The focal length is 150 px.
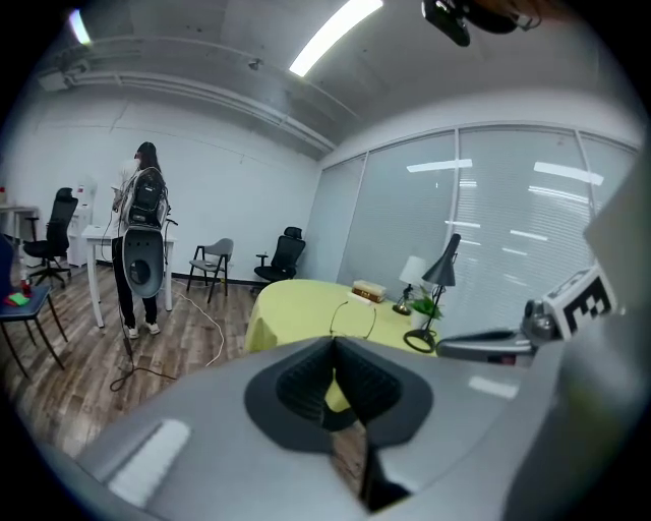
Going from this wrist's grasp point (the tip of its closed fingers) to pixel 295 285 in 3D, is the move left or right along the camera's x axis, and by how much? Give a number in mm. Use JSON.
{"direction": "left", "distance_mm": 229}

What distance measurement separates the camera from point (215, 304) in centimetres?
165.0

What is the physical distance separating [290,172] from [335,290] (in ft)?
8.127

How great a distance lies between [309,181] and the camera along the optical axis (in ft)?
9.249

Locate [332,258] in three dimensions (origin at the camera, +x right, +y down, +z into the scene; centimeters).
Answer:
(4.4, 0.2, 207.5)

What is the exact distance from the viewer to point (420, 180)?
4.007 feet

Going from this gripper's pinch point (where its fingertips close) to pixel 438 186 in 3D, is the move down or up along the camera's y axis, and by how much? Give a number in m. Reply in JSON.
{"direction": "up", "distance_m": 0.673}

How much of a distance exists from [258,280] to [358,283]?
83.84 inches

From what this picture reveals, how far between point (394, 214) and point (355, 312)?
109.3 centimetres

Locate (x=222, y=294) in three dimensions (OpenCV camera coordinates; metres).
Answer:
(-1.565, 0.526, 1.962)

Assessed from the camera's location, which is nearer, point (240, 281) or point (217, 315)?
point (217, 315)

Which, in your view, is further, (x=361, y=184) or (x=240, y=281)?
(x=240, y=281)

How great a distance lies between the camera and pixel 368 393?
0.210 ft

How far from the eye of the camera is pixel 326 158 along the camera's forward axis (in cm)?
265.8

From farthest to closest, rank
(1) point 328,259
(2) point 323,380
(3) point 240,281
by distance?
(3) point 240,281 > (1) point 328,259 > (2) point 323,380

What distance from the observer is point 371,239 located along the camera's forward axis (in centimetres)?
159.3

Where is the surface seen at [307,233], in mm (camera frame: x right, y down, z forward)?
(-383, -459, 2736)

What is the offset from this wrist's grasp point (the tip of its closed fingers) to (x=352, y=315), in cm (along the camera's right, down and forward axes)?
(10.8, 22.9, 61.6)

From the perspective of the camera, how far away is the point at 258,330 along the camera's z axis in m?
0.500

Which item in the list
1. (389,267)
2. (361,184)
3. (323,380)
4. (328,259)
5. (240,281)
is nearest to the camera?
(323,380)

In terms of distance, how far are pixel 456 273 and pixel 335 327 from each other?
97.5cm

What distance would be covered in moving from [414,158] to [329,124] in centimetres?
221.9

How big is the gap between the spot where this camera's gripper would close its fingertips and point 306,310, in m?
0.593

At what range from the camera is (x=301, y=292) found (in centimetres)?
89.3

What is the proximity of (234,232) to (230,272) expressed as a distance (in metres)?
0.679

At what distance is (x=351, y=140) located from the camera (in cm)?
212.5

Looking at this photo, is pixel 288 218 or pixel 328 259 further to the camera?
pixel 288 218
